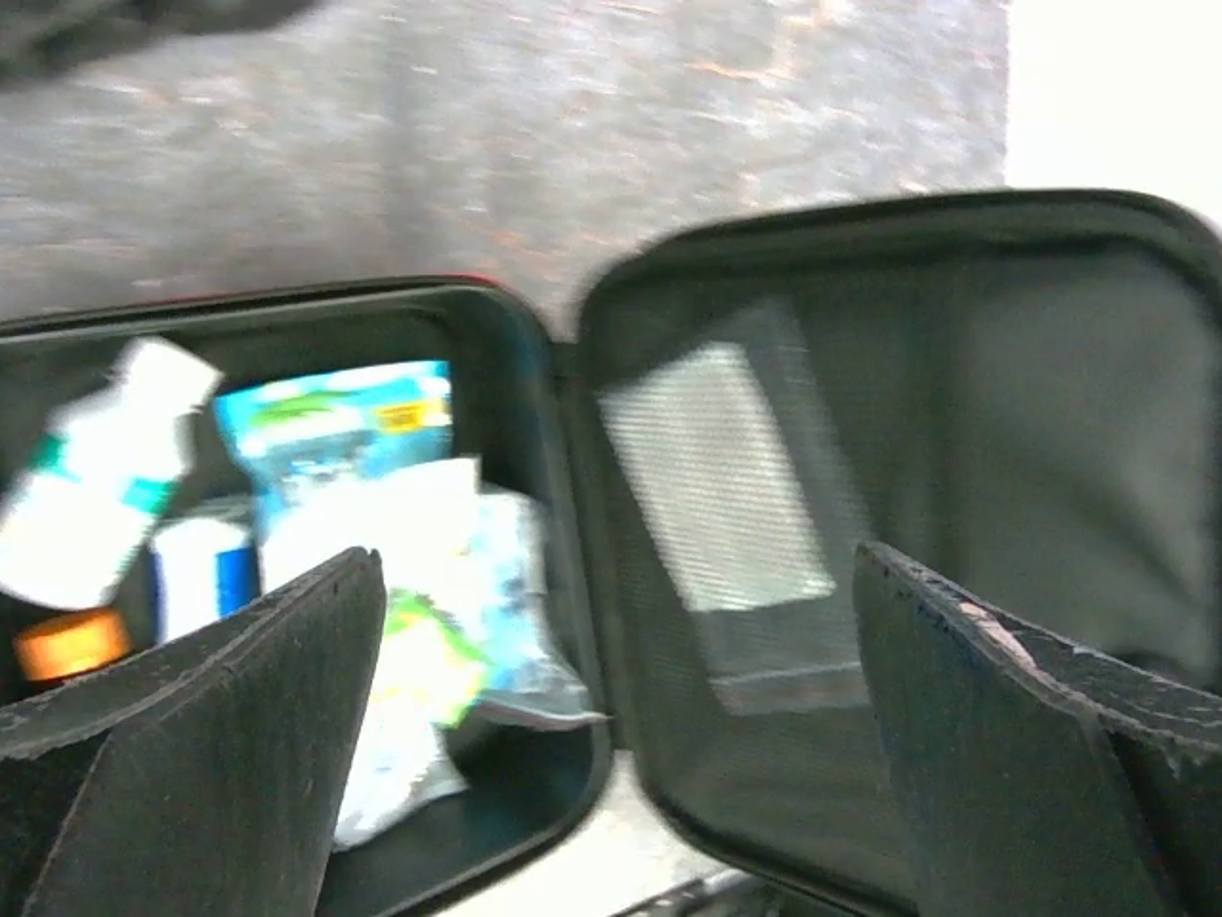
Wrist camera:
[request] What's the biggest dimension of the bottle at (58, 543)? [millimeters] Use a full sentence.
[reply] Measured along its longest side, the bottle at (58, 543) is about 105 mm.
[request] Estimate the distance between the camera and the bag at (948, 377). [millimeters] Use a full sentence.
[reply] The picture puts the bag at (948, 377) at a depth of 227 mm.
